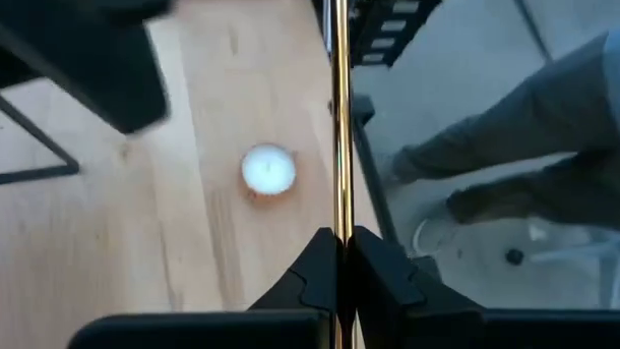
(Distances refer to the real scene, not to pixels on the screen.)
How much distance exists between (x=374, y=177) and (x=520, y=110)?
51.8 cm

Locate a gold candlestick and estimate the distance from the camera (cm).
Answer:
(339, 117), 9.8 cm

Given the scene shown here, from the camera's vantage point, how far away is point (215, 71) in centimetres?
40.1

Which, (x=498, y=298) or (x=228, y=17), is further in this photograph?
(x=498, y=298)

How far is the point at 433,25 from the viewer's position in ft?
5.68

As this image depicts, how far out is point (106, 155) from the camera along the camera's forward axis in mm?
337

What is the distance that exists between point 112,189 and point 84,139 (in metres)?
0.06

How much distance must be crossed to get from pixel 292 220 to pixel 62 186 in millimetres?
230

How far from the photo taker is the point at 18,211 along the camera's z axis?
0.986 feet

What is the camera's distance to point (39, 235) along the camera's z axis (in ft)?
0.98

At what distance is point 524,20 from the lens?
1.93 m

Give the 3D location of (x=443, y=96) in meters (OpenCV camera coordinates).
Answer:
(0.637, -0.373, 1.578)

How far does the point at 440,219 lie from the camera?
4.159 feet

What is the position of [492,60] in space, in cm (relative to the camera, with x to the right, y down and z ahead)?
(96.1, -60.0, 174.1)

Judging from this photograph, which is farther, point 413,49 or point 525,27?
point 525,27

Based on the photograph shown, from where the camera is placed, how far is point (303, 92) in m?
0.42

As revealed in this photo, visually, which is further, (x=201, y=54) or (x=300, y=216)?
(x=201, y=54)

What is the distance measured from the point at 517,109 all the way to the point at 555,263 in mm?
986
